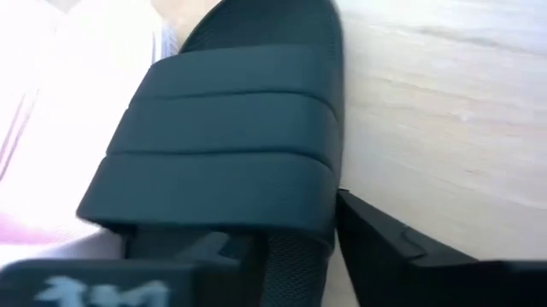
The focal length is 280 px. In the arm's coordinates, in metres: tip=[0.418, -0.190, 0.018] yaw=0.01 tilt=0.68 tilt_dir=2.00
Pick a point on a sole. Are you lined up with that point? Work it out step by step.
Sole: at (329, 230)
Going straight down, the gripper lands at: (301, 202)
Gap right in the picture: about 0.012 m
Gap up in the picture: about -0.011 m
Picture right, in the arm's axes = (cos(yaw), sin(yaw)) = (cos(0.01), sin(0.01)) = (1.000, 0.010)
Picture up, in the arm's axes = (-sin(yaw), cos(yaw)) = (-0.010, 1.000)
Move = gap right * picture right + gap up * picture up = 0.012 * (1.000, 0.010) + (-0.011) * (-0.010, 1.000) = (0.012, -0.011) m
Target = tip + move = (0.418, -0.190) + (0.012, -0.011) = (0.430, -0.201) m
Distance to move = sqrt(0.012^2 + (-0.011)^2) = 0.016 m
Lined up (within 0.02 m)? 0.016 < 0.02, so yes
